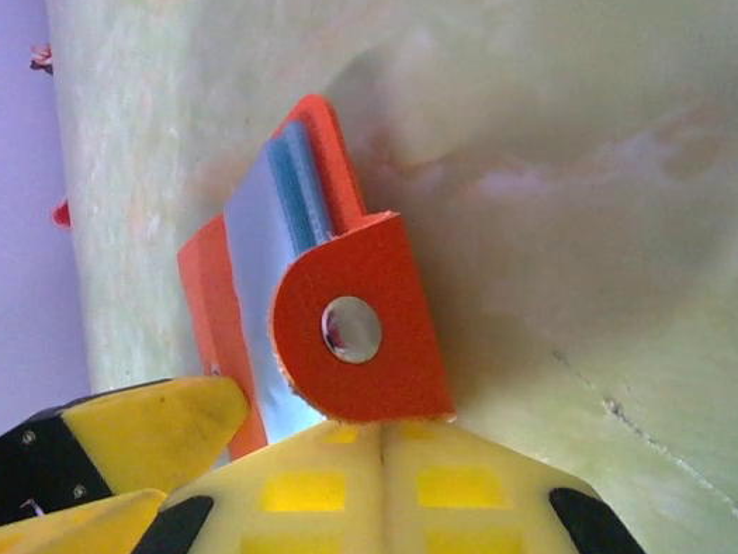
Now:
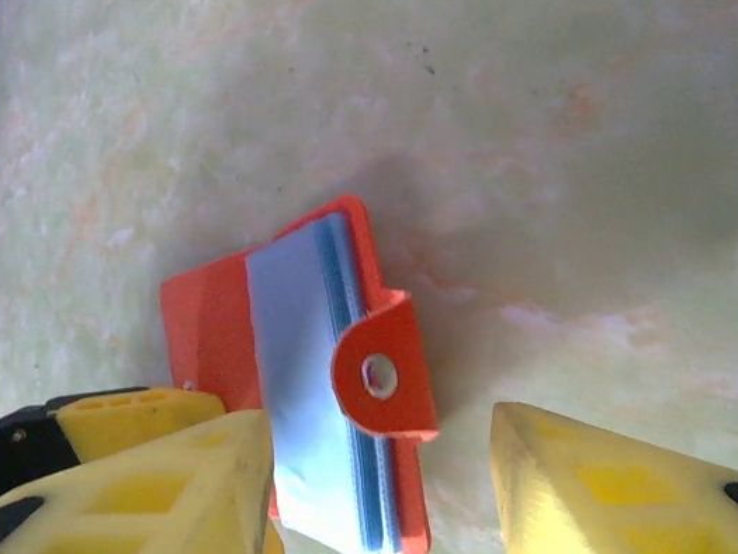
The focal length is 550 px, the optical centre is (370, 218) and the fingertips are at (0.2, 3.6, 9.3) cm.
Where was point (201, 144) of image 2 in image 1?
[187, 100]
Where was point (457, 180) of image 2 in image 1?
[399, 20]
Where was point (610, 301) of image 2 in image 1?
[627, 116]
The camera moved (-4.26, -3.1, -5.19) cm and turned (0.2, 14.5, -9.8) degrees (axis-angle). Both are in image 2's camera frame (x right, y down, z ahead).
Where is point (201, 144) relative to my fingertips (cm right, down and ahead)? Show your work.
Match in image 1: (187, 100)
Lens distortion: small
With the camera's turn undone = (187, 100) rotated by (-0.2, -14.5, 9.8) degrees = (42, 42)
Shift in x = 42 - 201 = -159 px
Pixels from centre = 42 - 370 = -328 px
Depth = (focal length · move right - pixels from centre · move ahead) / shift = (550 · (-4.26) - (-328) · (-5.19)) / (-159) = (-2343 - 1702.32) / (-159) = -4045.32 / (-159) = 25.4 cm
Right of the camera = (x - centre x) · depth / focal length = (201 - 370) · 25.4 / 550 = -7.8 cm
Down from the camera = (y - centre y) · depth / focal length = (144 - 218) · 25.4 / 550 = -3.4 cm
Offset = (right, down, depth) - fingertips = (-7.8, -3.4, 25.4) - (0.2, 3.6, 9.3) = (-8.0, -7.0, 16.1) cm
Between the fingers? no
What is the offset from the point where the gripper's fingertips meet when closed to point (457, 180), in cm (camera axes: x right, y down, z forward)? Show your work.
Match in image 1: (399, 20)
Lens distortion: small
With the camera's turn undone = (399, 20) rotated by (-0.2, -14.5, 9.8) degrees = (293, 16)
Shift in x = 293 - 457 = -164 px
Pixels from centre = 293 - 370 = -77 px
Depth = (focal length · move right - pixels from centre · move ahead) / shift = (550 · (-4.26) - (-77) · (-5.19)) / (-164) = (-2343 - 399.63) / (-164) = -2742.63 / (-164) = 16.7 cm
Right of the camera = (x - centre x) · depth / focal length = (457 - 370) · 16.7 / 550 = 2.6 cm
Down from the camera = (y - centre y) · depth / focal length = (180 - 218) · 16.7 / 550 = -1.2 cm
Offset = (right, down, depth) - fingertips = (2.6, -1.2, 16.7) - (0.2, 3.6, 9.3) = (2.4, -4.8, 7.4) cm
Between the fingers? no
